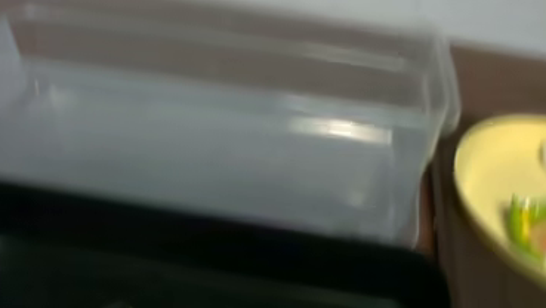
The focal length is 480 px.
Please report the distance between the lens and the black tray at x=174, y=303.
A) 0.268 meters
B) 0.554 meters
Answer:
A
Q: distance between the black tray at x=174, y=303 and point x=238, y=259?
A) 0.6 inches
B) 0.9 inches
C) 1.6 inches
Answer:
C
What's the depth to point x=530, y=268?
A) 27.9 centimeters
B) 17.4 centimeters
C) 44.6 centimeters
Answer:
A
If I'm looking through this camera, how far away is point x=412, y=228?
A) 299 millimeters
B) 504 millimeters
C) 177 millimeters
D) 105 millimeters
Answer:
A
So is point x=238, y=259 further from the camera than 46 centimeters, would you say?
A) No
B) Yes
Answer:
A
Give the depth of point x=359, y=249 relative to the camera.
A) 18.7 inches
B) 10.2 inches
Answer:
B
